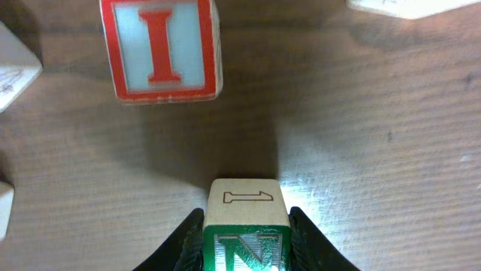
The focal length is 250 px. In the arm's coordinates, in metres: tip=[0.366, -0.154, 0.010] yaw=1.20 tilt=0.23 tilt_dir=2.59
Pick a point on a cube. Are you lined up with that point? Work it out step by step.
Cube: at (246, 233)
Spot straight below the gripper: (239, 222)
Error right in the image ≈ 0.002 m
Error up in the image ≈ 0.006 m (measured in the arm's xy plane; from this camera angle, the point appears below the landing spot)
Image right, in the arm's axes = (cos(yaw), sin(yaw)) = (cos(1.20), sin(1.20)) = (0.362, 0.932)
Image up, in the arm's axes = (-sin(yaw), cos(yaw)) = (-0.932, 0.362)
Move = error right × image right + error up × image up = 0.002 × (0.362, 0.932) + 0.006 × (-0.932, 0.362) = (-0.005, 0.004) m
Goal = tip + move = (0.366, -0.154) + (-0.005, 0.004) = (0.361, -0.150) m
Distance to move = √((-0.005)² + 0.004²) = 0.006 m
Lined up (within 0.02 m)? 0.006 < 0.02, so yes
